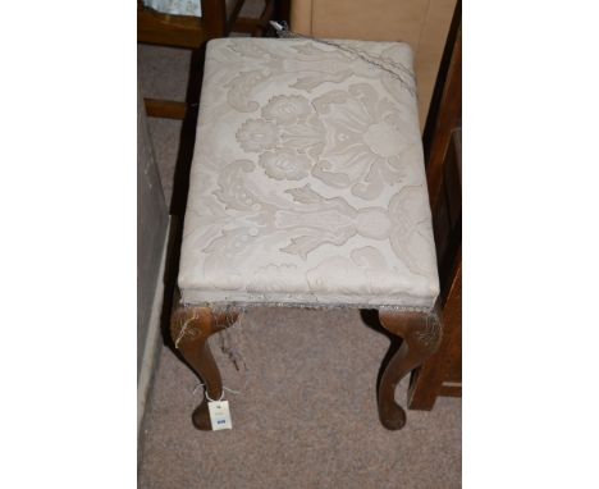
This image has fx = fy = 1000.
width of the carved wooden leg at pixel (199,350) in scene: 0.11 m
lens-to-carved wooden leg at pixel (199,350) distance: 1.68 m
